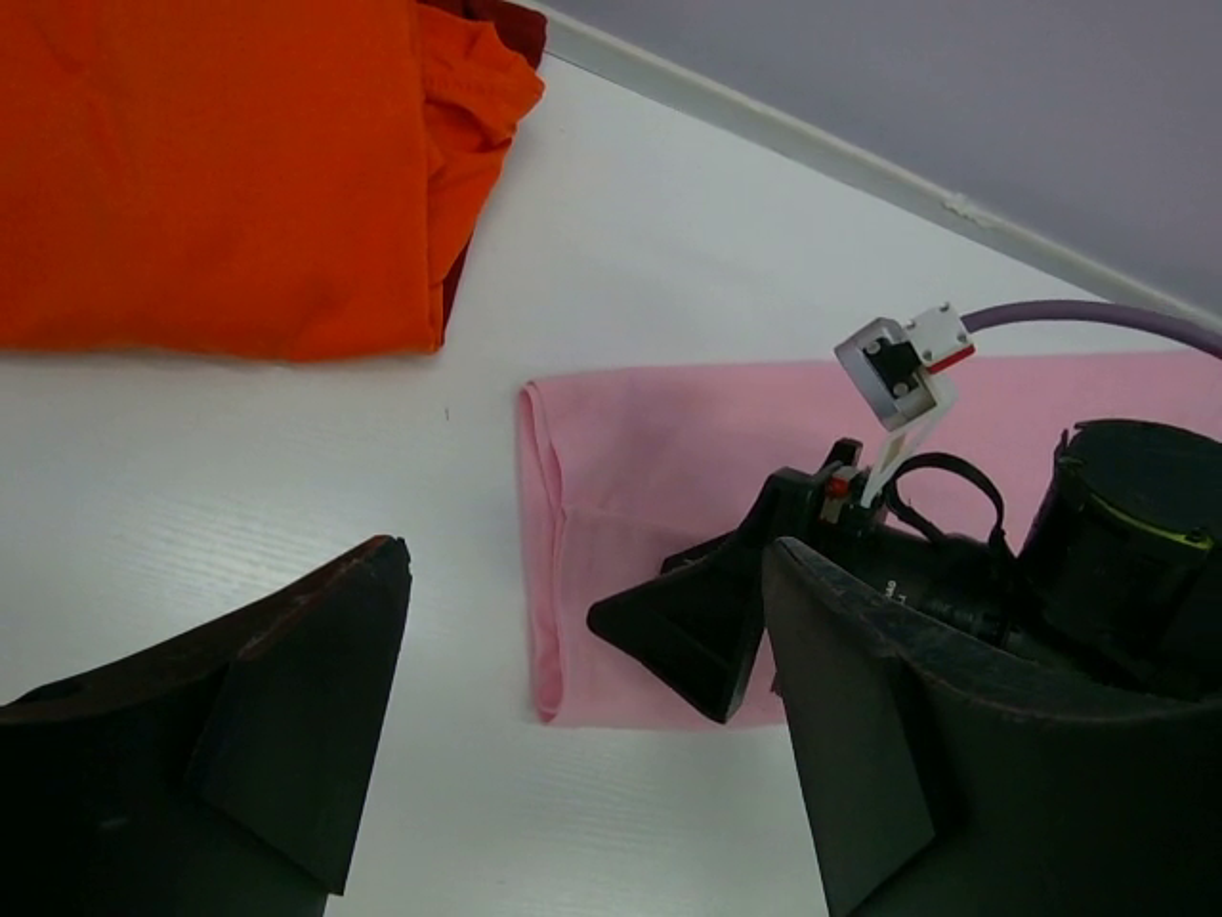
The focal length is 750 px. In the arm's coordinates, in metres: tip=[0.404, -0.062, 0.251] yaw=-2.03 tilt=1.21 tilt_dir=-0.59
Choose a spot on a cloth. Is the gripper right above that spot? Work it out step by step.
Cloth: at (239, 176)
Spot straight below the gripper: (449, 636)
Offset right in the picture ≈ -0.110 m
Offset up in the picture ≈ 0.189 m
Picture right, in the arm's axes = (cos(yaw), sin(yaw)) = (cos(-2.03), sin(-2.03)) = (-0.443, -0.896)
Picture up, in the arm's axes = (-sin(yaw), cos(yaw)) = (0.896, -0.443)
Move = offset right × picture right + offset up × picture up = -0.110 × (-0.443, -0.896) + 0.189 × (0.896, -0.443) = (0.218, 0.015) m
New position = tip + move = (0.404, -0.062) + (0.218, 0.015) = (0.622, -0.047) m
Distance to move = √(0.218² + 0.015²) = 0.219 m
Lined up (within 0.02 m)? 0.219 ≥ 0.02, so no
